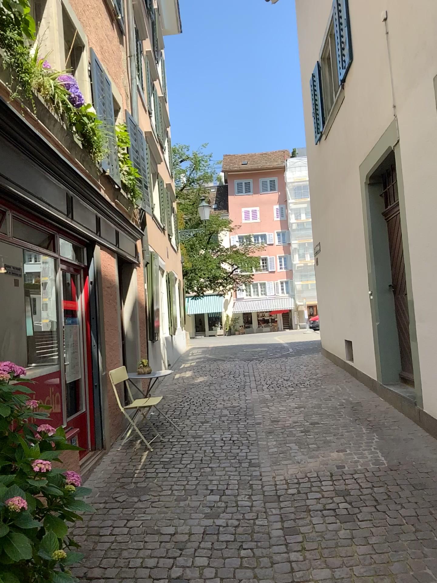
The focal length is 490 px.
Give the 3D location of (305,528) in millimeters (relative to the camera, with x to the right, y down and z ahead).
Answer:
(543, 1513, 3082)

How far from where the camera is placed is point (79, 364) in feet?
15.2

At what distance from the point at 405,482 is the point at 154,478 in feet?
6.48

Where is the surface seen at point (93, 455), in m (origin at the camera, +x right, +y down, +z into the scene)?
(-1.19, 1.56, 4.57)

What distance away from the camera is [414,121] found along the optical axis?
454cm

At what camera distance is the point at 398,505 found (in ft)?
10.7

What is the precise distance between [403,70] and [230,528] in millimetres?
4285

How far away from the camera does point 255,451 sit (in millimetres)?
4633

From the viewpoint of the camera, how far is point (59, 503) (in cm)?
209

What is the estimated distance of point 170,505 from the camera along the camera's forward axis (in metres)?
3.52

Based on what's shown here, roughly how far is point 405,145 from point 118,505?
13.6ft

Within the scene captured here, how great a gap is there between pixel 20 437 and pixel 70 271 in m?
2.58

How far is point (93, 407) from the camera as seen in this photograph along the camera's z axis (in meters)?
4.83

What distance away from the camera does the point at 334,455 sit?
4.33 meters

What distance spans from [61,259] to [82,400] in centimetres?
143

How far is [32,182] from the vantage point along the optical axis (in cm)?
344

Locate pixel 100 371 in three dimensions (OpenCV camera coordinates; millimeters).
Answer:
(-1225, 836, 4992)
